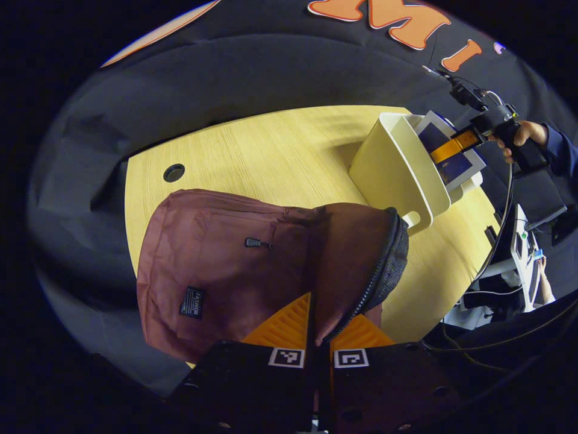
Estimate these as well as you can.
As far as I can tell, the bag near (242,266) is 244 millimeters from the camera.
The camera's distance to the surface at (293,350) comes out to 65 millimeters.
The surface at (177,292) is at a depth of 200 millimeters.
The real-world distance between the surface at (215,307) and the bag near (242,266) is approximately 75 millimeters.
The camera is separated from the surface at (373,244) by 118 millimeters.
The surface at (251,138) is at a depth of 426 millimeters.
The distance separating the surface at (251,138) and the surface at (253,302) is roughly 398 millimeters.
